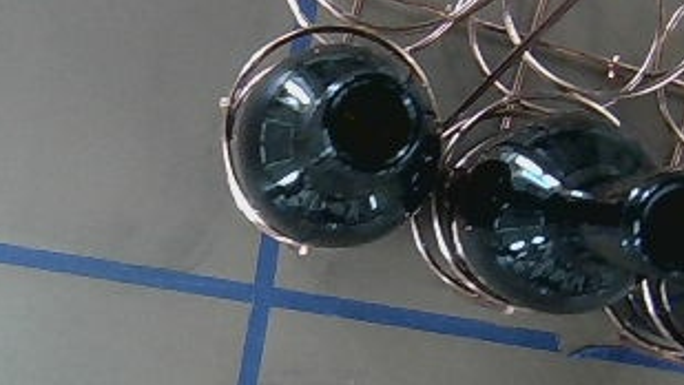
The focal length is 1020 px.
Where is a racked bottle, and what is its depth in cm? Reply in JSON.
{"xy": [563, 211], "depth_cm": 32.7}
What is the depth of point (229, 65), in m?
0.506
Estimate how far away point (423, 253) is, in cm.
49.2
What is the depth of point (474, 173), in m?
0.369
